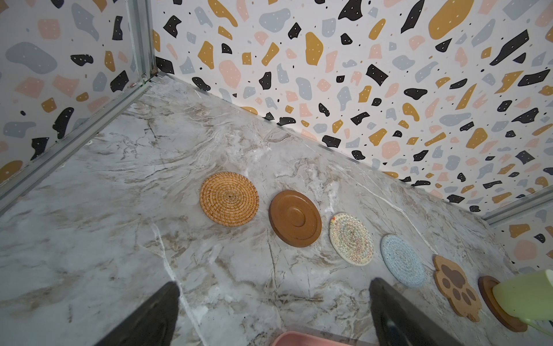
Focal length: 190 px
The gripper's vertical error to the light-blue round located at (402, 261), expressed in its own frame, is 24cm down.
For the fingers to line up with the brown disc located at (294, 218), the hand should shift 5cm right.
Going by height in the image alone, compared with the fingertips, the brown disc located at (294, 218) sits higher.
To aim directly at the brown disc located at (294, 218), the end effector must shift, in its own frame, down.
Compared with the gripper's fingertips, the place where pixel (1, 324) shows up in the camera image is lower.
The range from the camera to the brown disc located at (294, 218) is 38cm.
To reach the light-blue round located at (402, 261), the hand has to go right.
